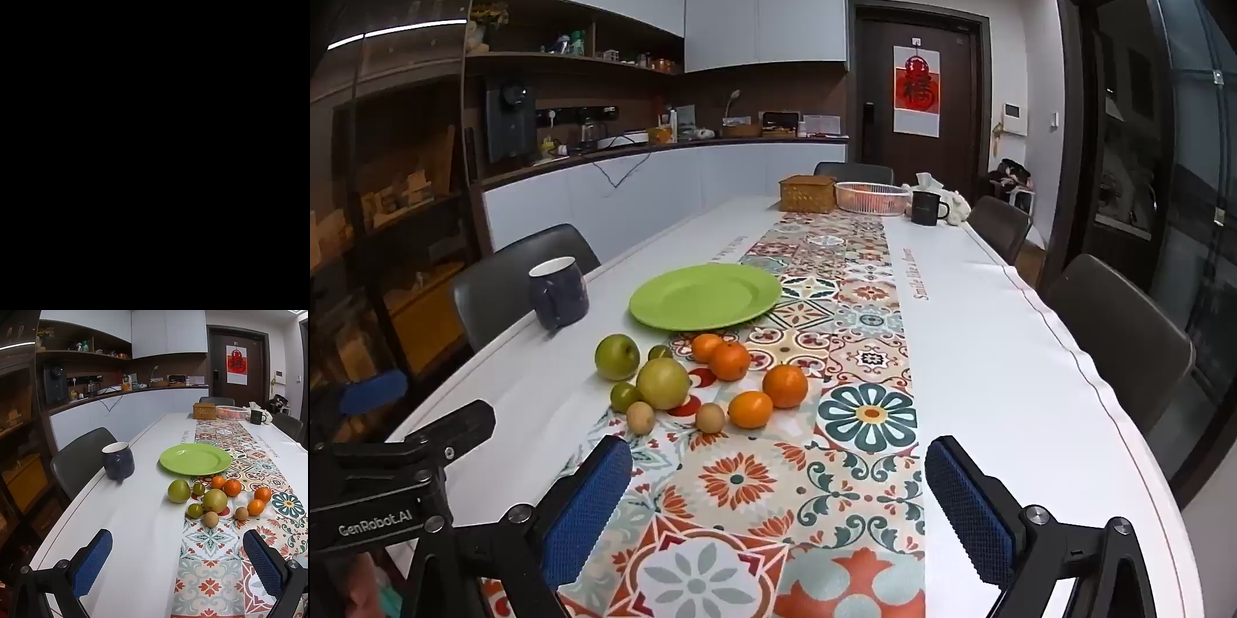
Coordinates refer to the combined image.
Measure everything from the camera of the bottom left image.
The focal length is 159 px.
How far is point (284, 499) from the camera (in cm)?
32.8
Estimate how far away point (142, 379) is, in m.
2.018
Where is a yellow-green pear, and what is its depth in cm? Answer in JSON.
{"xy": [215, 501], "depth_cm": 28.2}
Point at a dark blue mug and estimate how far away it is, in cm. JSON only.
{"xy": [118, 460], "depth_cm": 37.9}
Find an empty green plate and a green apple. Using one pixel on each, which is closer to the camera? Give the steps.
Empty green plate: at (195, 459), depth ≈ 50.0 cm
Green apple: at (179, 491), depth ≈ 31.4 cm
Comparison: 31.4 < 50.0
Closer: green apple
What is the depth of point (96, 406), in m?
1.044
